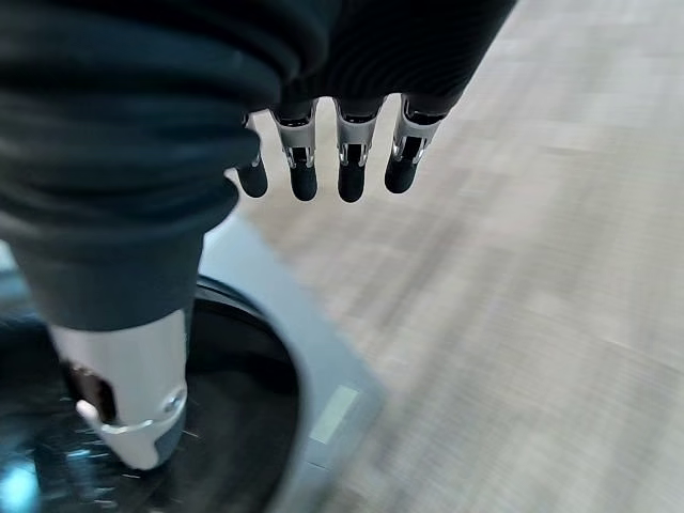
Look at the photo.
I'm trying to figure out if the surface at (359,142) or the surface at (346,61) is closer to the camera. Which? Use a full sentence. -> Of the surface at (359,142) and the surface at (346,61), the camera is closer to the surface at (346,61).
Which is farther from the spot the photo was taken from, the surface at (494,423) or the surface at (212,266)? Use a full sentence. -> In terms of distance to the camera, between the surface at (494,423) and the surface at (212,266) the larger belongs to the surface at (494,423).
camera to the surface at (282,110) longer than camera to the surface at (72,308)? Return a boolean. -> True
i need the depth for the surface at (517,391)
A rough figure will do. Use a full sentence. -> The surface at (517,391) sits 22 in from the camera.
